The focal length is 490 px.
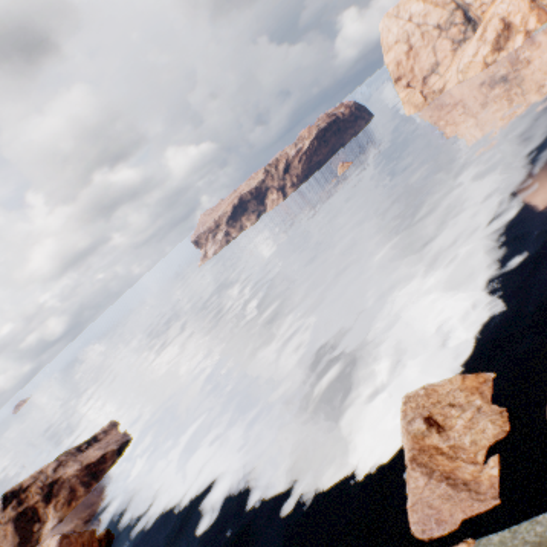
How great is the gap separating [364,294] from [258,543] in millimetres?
37333

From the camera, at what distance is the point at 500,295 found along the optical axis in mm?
45683

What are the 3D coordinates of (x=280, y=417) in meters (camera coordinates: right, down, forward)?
(1.03, 17.63, 58.18)

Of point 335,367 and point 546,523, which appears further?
point 335,367

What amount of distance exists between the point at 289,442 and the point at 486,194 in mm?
42976

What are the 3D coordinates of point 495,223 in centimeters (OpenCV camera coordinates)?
(2724, -590, 5793)

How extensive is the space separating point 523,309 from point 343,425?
2027 centimetres

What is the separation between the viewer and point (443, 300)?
2071 inches

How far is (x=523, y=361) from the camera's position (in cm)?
3664

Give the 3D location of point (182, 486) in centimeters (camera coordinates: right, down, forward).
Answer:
(-1148, 2764, 6240)

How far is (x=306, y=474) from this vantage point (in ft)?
149

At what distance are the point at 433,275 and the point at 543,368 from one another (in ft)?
82.8

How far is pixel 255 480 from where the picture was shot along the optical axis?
2010 inches

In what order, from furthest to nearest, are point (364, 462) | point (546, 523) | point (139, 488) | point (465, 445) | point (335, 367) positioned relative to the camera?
point (139, 488)
point (335, 367)
point (364, 462)
point (465, 445)
point (546, 523)

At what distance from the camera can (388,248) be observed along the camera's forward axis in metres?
77.2

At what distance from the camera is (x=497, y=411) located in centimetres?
3415

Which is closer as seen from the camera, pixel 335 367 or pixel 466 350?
pixel 466 350

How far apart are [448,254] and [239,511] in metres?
38.8

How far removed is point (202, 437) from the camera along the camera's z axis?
70.4m

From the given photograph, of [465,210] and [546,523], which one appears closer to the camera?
[546,523]

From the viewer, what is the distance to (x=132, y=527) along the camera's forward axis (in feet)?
208

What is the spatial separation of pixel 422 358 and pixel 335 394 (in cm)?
1138

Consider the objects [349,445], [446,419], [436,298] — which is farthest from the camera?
[436,298]
